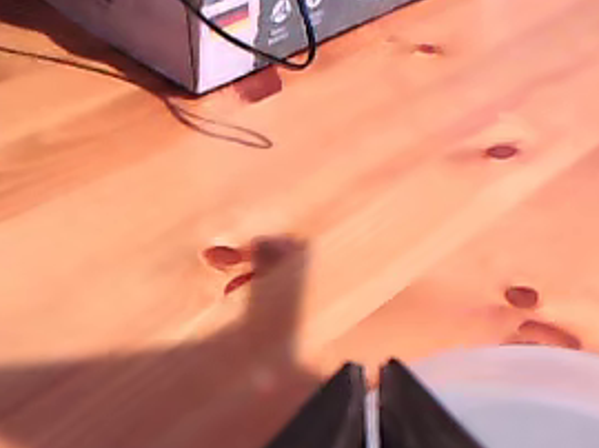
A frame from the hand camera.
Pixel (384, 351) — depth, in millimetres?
It's about 403 millimetres away.
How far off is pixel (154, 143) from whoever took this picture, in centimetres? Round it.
About 49 centimetres from the camera.
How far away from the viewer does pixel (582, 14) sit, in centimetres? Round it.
Maybe 64 centimetres.
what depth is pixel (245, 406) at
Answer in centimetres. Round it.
I'd estimate 38 centimetres.
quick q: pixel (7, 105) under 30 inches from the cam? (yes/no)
yes
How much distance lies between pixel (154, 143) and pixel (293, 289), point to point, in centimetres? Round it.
Just about 12 centimetres.
